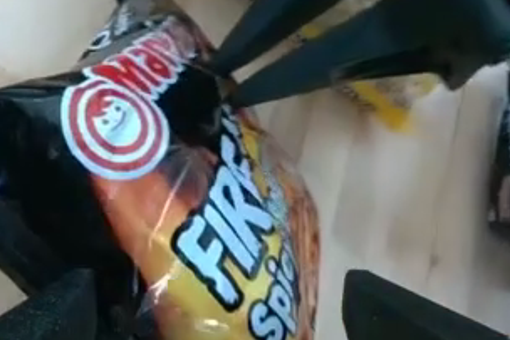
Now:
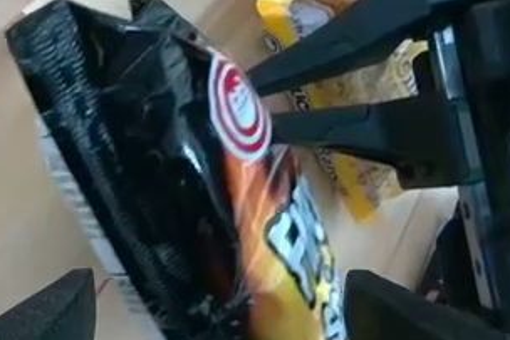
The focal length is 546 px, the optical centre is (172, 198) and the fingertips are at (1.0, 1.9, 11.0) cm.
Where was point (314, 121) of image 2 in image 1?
[313, 58]
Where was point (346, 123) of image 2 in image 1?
[345, 44]
